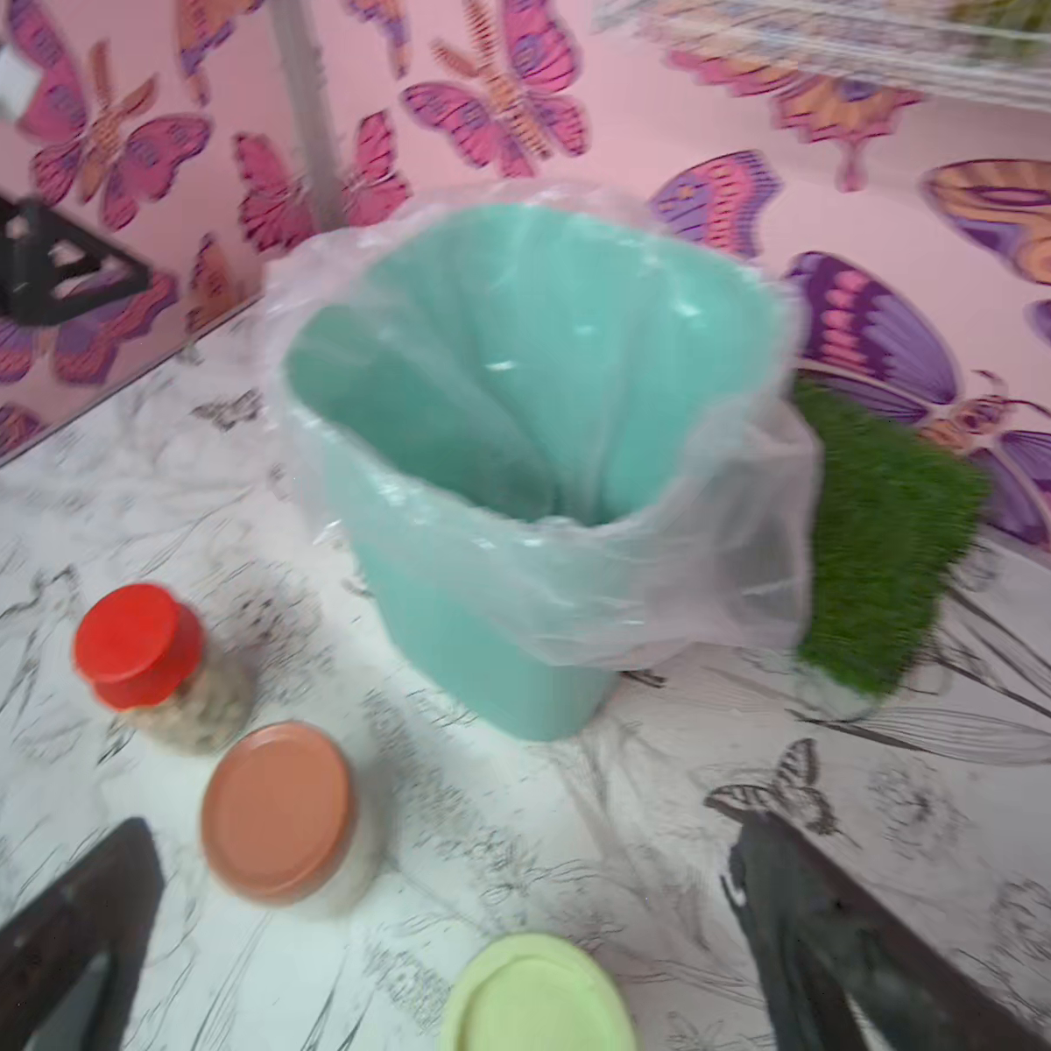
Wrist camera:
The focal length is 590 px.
Q1. Taking the red lid at (137, 632) as the fixed target, in which direction, right or left, must the green grass tuft travel within the frame?
1. left 2. right
A1. 1

Q2. Depth from the camera, the brown lid at (278, 819) as reference: is the green grass tuft farther or closer?
1. closer 2. farther
A2. 2

Q3. Which direction on screen, down or up, brings the brown lid at (278, 819) to the red lid at (137, 632)?
1. down 2. up
A3. 2

